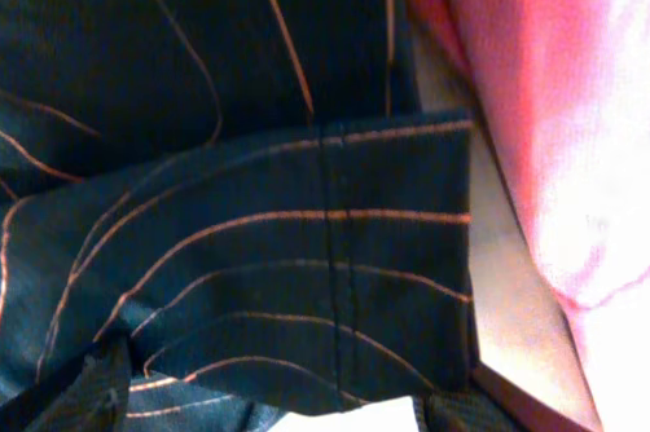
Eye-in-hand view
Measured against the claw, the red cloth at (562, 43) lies right.
